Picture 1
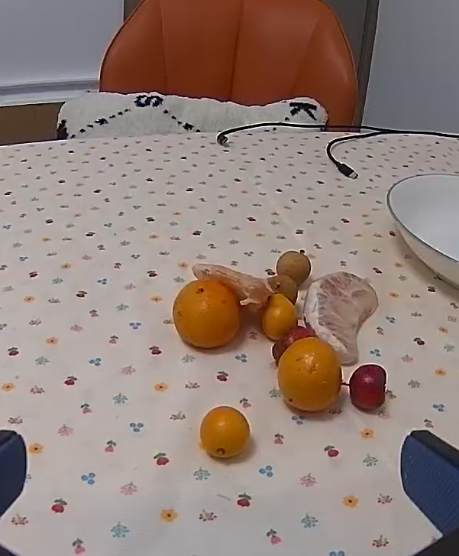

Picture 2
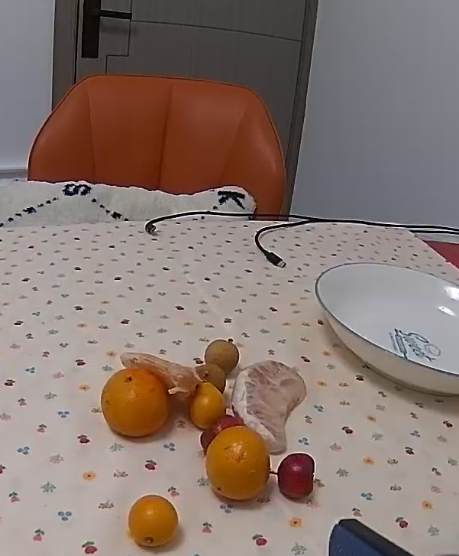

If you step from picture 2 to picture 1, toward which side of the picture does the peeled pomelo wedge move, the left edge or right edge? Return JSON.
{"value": "right edge"}

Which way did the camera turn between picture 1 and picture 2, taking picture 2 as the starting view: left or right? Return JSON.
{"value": "left"}

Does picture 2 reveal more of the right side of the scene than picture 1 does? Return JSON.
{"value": "yes"}

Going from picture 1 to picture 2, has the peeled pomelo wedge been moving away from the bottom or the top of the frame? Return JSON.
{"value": "the top"}

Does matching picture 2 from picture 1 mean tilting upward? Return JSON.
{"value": "yes"}

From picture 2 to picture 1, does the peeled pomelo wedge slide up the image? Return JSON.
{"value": "yes"}

